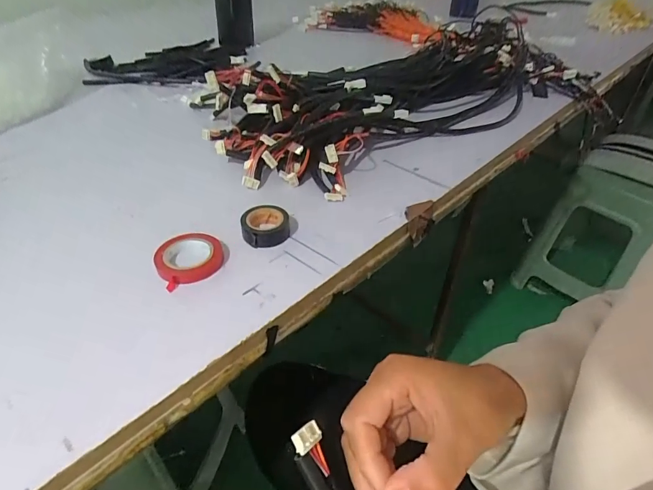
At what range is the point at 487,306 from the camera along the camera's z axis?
146.8 cm

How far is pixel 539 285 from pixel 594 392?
128.8cm

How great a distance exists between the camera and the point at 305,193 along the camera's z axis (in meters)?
0.509

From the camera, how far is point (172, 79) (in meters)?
0.754

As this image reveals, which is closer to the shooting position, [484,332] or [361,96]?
[361,96]

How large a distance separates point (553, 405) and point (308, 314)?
7.66 inches

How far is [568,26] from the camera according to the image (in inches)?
41.87

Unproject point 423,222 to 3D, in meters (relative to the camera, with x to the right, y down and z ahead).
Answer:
(0.108, -0.025, 0.452)

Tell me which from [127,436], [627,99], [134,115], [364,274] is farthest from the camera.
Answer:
[627,99]

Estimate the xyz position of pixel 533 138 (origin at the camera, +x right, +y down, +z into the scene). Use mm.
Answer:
(312, -160, 610)

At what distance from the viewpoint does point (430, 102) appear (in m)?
0.636

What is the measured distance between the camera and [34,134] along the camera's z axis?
0.569 metres

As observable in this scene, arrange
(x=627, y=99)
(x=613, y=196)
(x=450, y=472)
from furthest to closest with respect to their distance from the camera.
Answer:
(x=627, y=99), (x=613, y=196), (x=450, y=472)

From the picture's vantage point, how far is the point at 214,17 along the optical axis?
0.930 meters

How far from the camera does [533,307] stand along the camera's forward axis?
145.3 cm

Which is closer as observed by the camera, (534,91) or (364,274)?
(364,274)

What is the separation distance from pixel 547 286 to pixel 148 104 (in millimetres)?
1324

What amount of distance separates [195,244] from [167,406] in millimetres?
156

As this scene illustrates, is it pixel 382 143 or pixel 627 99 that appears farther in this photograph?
pixel 627 99

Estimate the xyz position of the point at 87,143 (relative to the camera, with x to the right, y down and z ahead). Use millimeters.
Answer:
(-350, -148, 592)

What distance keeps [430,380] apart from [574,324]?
0.171 meters

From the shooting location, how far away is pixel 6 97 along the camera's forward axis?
23.32 inches

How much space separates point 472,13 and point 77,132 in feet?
3.504
